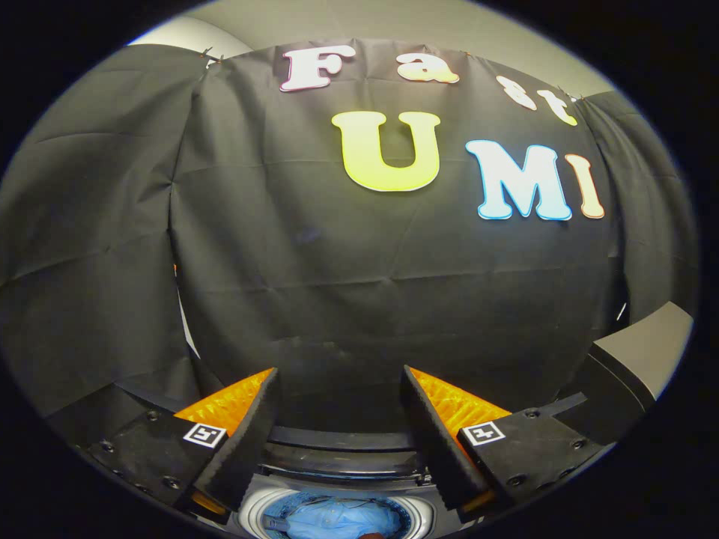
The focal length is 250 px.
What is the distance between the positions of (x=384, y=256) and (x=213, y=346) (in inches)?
22.08

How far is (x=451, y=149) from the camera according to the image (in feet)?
2.065

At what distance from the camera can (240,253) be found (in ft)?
1.900

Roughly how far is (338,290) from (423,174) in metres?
0.446

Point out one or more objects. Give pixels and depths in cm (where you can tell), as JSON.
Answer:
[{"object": "washing machine", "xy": [338, 457]}, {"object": "cloth wall", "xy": [338, 284], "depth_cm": 64.5}, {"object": "bright drum", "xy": [338, 516]}]

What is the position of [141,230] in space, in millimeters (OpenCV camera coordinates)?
(-541, -123, 427)

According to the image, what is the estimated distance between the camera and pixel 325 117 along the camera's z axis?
0.611 metres

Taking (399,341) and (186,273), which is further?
(399,341)

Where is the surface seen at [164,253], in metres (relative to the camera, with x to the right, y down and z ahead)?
(-0.500, -0.055, 0.486)

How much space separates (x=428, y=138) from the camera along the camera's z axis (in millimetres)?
626

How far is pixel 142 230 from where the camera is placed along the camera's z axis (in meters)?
0.429

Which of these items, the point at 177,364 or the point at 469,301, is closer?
the point at 177,364

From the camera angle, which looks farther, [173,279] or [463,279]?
[463,279]

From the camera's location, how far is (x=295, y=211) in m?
0.615

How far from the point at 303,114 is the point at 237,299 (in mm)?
661

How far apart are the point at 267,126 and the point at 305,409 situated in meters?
1.029

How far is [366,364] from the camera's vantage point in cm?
67.1

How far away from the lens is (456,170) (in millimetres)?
637
